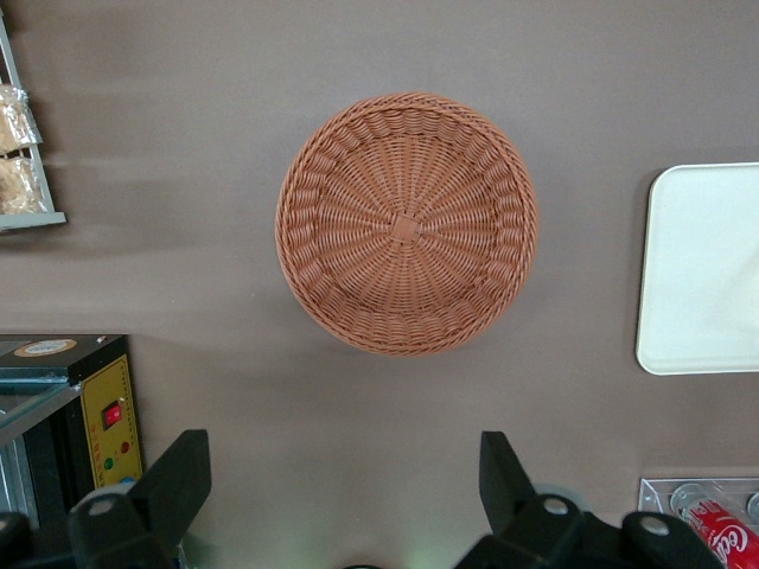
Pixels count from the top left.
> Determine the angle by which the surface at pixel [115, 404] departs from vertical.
0 deg.
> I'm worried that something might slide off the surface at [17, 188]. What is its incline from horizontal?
12 deg.
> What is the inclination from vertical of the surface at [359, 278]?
89 deg.
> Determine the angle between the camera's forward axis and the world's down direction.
12 deg.
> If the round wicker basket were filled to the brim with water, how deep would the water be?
4.4 cm.
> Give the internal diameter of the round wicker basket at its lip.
27.5 cm.
